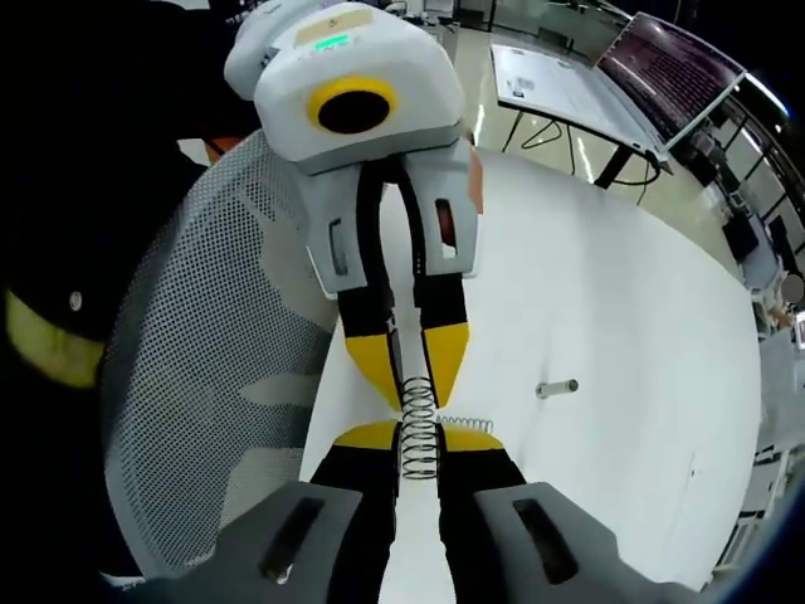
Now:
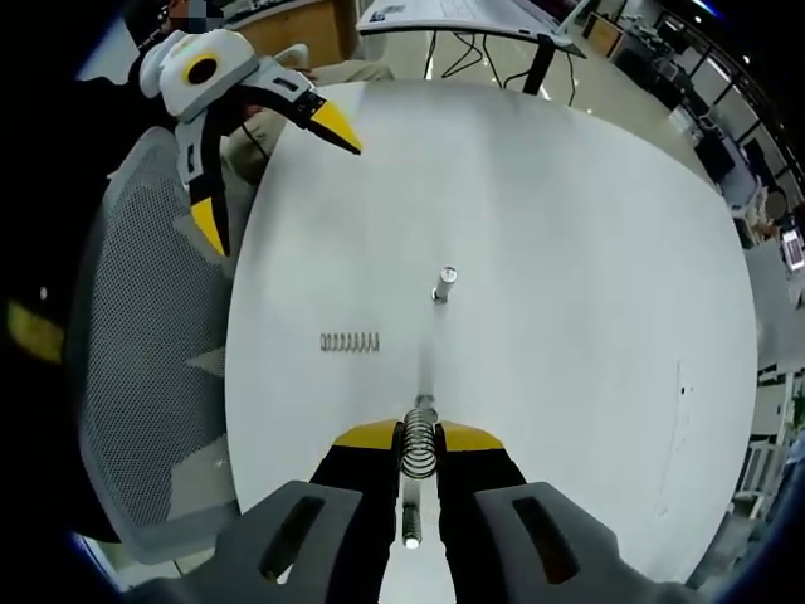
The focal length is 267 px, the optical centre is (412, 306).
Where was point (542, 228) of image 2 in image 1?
[620, 335]
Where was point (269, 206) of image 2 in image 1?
hidden
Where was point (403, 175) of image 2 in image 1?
[519, 266]
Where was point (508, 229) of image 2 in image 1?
[597, 335]
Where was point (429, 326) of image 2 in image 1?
[531, 417]
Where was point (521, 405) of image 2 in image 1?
[582, 483]
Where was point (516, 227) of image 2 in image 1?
[602, 333]
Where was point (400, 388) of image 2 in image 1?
hidden
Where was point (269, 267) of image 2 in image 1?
hidden
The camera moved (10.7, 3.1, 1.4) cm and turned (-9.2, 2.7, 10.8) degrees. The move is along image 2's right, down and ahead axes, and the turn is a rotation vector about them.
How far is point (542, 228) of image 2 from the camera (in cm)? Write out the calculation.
In image 1: (620, 335)
Lens distortion: too large to triangulate
Depth: about 26.0 cm
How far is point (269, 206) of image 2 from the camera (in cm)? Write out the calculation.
In image 1: hidden, so can't triangulate
Depth: about 26.3 cm
